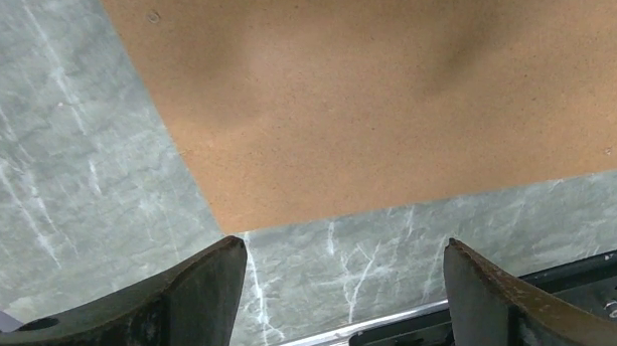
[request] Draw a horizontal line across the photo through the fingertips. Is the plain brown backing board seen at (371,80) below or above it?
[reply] Above.
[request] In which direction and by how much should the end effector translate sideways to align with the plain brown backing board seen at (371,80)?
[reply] Right 1.0 centimeters.
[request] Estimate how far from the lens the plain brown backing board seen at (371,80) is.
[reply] 17.0 centimeters.
